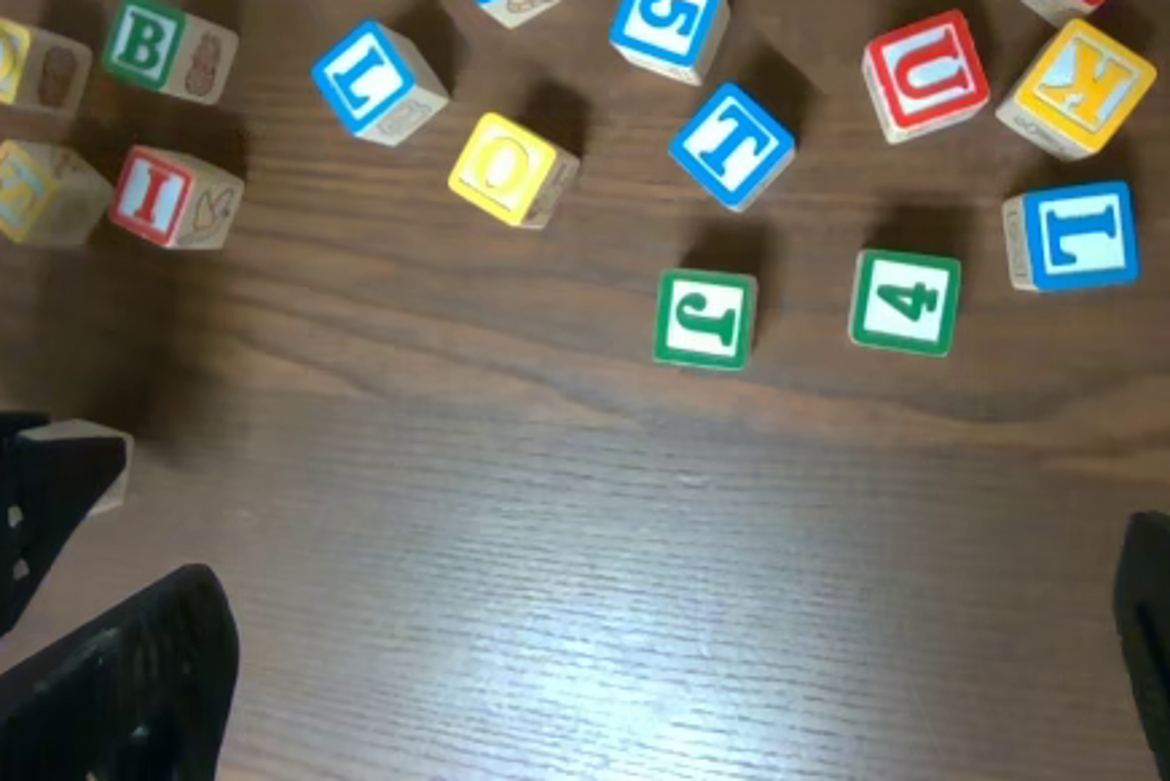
How far back from the lens is the green-lettered block @ (x=701, y=296) (mm)? Just the number.
=> 283
Can I get the width of the green-lettered block @ (x=701, y=296) (mm)? Just the number.
=> 31
The yellow cube @ (x=1085, y=84) — depth (mm)? Just the number.
=> 260
